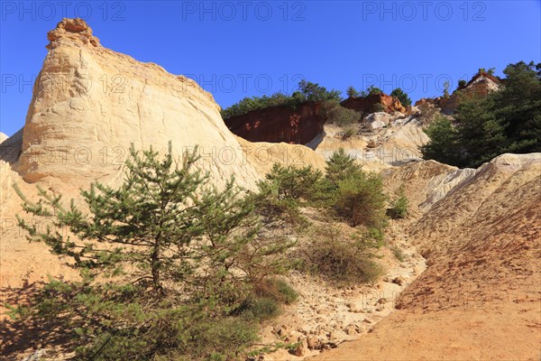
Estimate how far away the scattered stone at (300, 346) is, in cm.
652.0
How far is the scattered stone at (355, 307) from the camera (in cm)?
823.8
